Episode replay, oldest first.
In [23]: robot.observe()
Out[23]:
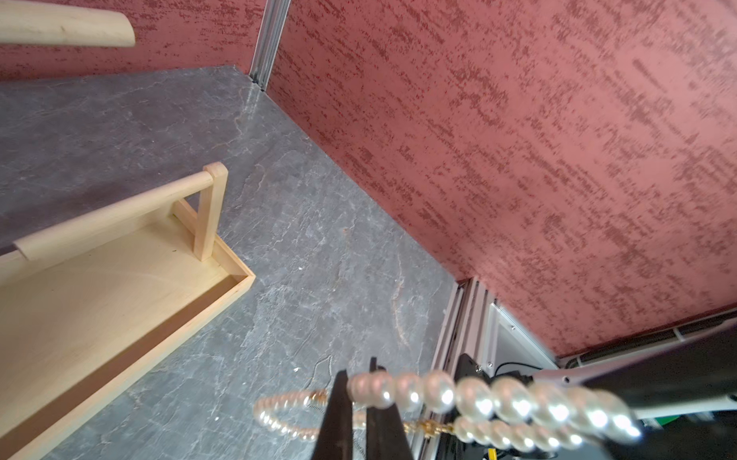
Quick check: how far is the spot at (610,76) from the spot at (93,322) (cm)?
roughly 73.5cm

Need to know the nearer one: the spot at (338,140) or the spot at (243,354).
the spot at (243,354)

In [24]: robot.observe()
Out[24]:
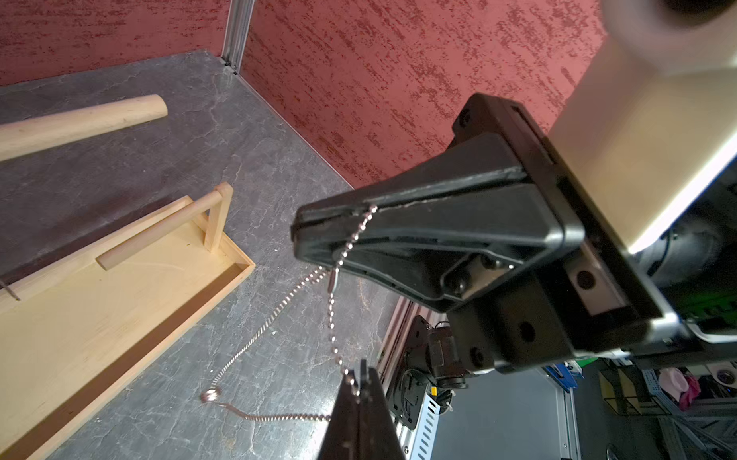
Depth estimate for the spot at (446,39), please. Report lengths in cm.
roughly 50.3cm

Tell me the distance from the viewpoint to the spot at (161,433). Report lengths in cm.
roughly 30.8cm

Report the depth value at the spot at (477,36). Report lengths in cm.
roughly 48.3cm

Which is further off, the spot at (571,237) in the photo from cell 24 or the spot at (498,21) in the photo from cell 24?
the spot at (498,21) in the photo from cell 24

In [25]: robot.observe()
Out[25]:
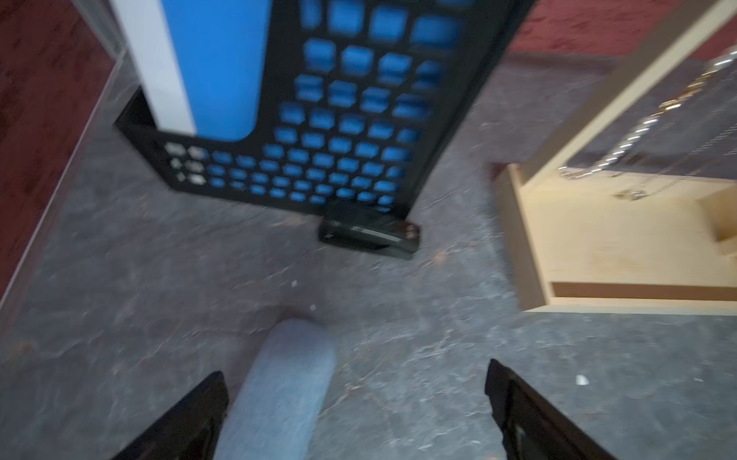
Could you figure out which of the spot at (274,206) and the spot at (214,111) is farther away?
the spot at (274,206)

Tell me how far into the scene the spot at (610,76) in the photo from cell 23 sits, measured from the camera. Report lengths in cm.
roughly 42.4cm

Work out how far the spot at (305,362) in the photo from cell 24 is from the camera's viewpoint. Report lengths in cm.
roughly 43.7cm

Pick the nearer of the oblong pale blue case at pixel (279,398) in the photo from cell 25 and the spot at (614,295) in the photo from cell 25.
the oblong pale blue case at pixel (279,398) in the photo from cell 25

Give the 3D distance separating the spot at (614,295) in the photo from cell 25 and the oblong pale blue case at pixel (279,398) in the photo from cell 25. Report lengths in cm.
roughly 35.2cm

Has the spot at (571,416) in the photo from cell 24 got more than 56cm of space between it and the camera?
yes

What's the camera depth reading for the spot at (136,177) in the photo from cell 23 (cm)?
roughly 36.5cm

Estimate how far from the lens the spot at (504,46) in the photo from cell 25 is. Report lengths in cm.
roughly 13.1cm

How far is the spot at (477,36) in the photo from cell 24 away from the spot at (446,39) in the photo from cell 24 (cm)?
roughly 5.2cm

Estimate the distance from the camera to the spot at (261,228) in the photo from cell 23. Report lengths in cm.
roughly 43.0cm

